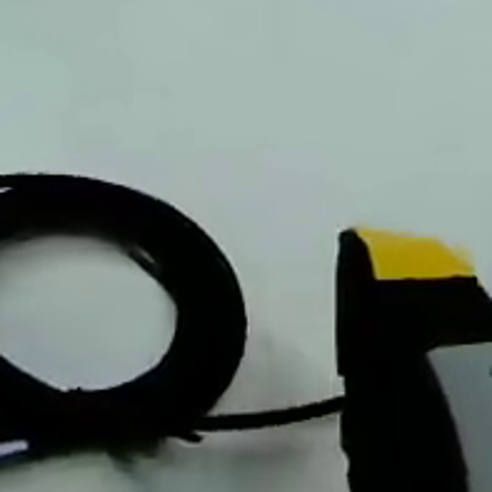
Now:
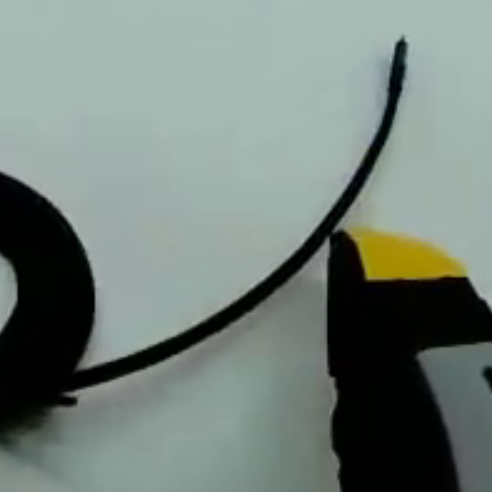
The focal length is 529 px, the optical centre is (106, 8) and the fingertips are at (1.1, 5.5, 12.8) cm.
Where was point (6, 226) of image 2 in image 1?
[175, 263]
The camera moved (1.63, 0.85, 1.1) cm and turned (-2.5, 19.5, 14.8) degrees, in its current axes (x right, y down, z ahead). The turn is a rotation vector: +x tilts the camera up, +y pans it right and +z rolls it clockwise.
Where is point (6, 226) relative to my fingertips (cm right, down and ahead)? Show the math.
Match in image 1: (175, 263)
Lens distortion: too large to triangulate
Estimated depth ≈ 13.6 cm
Right of the camera ≈ -2.8 cm
Down from the camera ≈ 6.0 cm
From the fingertips = (right, down, depth) - fingertips = (-2.8, 6.0, 13.6) - (1.1, 5.5, 12.8) = (-3.9, 0.5, 0.8) cm
Between the fingers? maybe
